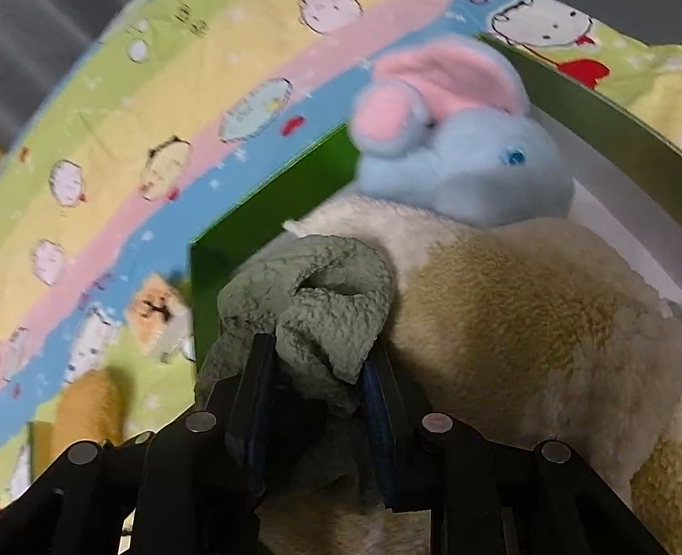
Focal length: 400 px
depth at point column 518, row 201:
12.8cm
point column 169, row 146 vs point column 598, row 103 farther:
point column 169, row 146
point column 358, row 51 distance from lens:
36.7cm
point column 169, row 146 to point column 518, row 201 dist:
48.8cm
real distance point column 358, row 51 to point column 76, row 370:
46.7cm
